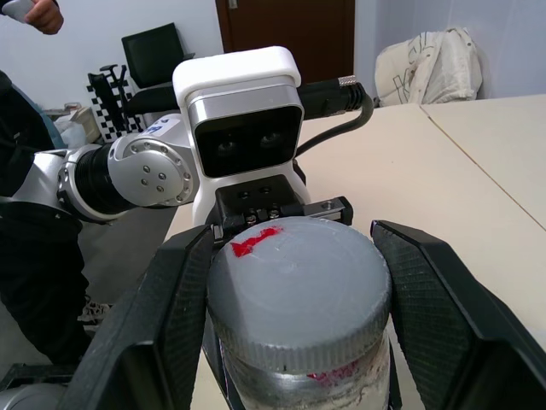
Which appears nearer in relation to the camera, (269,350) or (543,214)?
(269,350)

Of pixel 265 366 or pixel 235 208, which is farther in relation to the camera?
pixel 235 208

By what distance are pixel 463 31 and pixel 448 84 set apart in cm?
22.8

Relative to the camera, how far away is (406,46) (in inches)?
48.10

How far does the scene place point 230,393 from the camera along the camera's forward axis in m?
0.103

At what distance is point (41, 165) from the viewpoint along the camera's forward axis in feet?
0.911

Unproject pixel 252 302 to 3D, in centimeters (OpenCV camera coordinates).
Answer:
(-0.4, 2.4, 8.0)

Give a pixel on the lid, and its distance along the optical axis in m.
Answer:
(299, 289), 0.081 m

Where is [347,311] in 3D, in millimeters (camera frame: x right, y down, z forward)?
(18, 24, 75)

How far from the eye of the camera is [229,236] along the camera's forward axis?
0.467 ft

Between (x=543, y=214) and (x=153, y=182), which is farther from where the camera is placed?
(x=543, y=214)

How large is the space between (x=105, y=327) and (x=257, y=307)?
0.033 metres

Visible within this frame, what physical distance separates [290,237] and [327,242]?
10 mm

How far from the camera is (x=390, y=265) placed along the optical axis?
9.3 cm

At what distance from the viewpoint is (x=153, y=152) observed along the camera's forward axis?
0.744ft

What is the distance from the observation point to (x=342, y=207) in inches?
6.13

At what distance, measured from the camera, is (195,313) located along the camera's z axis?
3.07 inches

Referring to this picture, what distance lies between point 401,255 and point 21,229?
0.312 m
